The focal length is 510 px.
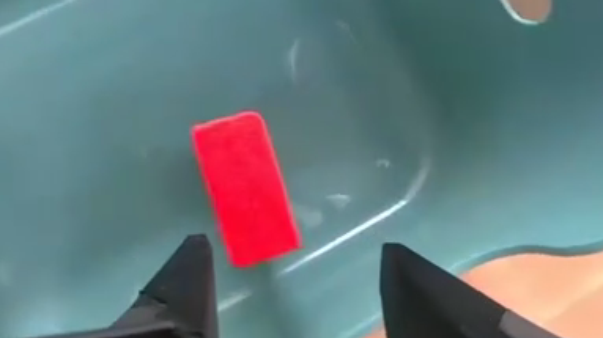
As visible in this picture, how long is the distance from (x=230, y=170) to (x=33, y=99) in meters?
0.071

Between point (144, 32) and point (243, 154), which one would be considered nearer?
point (243, 154)

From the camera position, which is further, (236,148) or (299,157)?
(299,157)

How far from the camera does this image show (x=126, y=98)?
0.525ft

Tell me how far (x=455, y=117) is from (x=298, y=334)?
8.5cm

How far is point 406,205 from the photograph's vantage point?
0.170 meters

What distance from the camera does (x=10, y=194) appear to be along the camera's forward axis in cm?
15.2

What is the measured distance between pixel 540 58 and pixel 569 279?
0.304 ft

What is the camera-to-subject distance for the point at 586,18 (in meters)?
0.110

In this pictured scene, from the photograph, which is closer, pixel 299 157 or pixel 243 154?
pixel 243 154

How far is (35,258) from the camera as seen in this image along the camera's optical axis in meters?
0.152

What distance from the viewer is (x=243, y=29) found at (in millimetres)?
168

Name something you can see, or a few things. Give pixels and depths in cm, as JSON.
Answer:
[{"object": "teal bin", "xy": [542, 192], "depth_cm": 12.7}, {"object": "red block", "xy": [243, 187], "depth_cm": 13.4}]

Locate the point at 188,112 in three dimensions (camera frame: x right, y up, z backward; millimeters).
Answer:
(-36, 18, -163)

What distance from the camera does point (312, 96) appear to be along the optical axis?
0.556 feet

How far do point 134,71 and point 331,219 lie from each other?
0.079m

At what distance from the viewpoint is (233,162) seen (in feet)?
0.437

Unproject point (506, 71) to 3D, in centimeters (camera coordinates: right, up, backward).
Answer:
(5.5, 2.6, -13.7)
